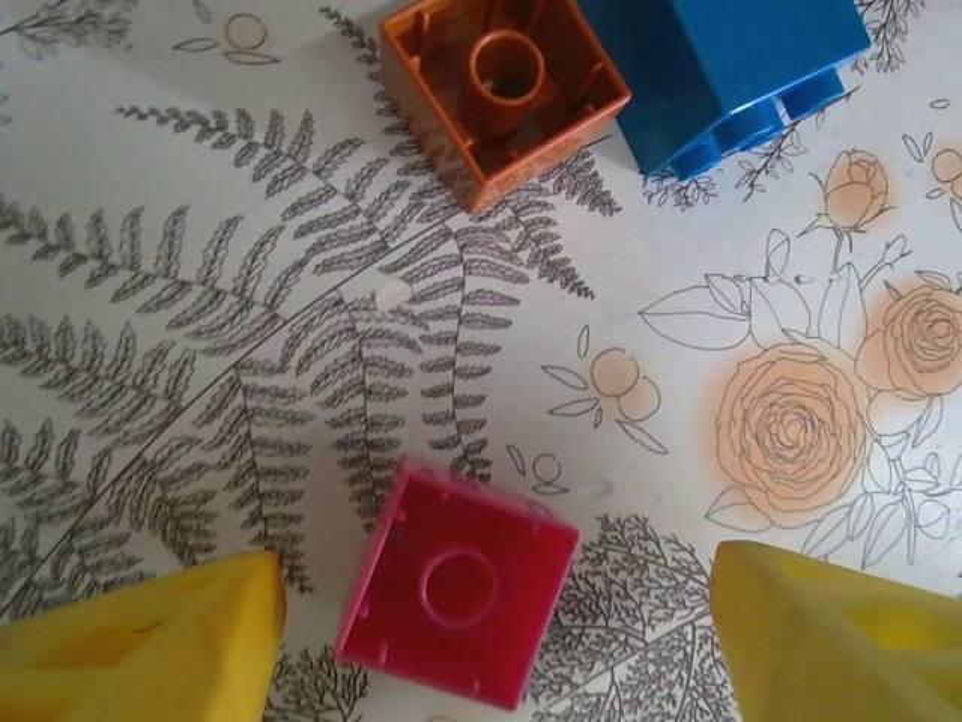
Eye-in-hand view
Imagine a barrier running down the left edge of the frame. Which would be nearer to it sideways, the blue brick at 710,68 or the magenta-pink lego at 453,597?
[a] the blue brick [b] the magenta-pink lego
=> b
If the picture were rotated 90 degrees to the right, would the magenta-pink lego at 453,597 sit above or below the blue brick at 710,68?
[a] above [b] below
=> a
